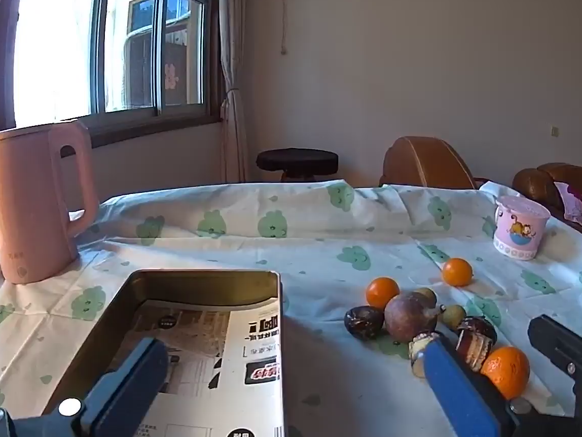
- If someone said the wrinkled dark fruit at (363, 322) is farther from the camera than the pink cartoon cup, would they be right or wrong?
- wrong
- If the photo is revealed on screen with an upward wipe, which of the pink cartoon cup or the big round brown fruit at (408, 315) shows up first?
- the big round brown fruit
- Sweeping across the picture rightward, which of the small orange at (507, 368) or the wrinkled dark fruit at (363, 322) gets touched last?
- the small orange
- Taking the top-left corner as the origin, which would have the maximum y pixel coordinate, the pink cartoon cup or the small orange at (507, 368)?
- the small orange
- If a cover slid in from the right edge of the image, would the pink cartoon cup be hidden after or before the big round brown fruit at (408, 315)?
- before
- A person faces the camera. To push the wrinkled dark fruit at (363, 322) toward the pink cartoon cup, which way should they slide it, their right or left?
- left
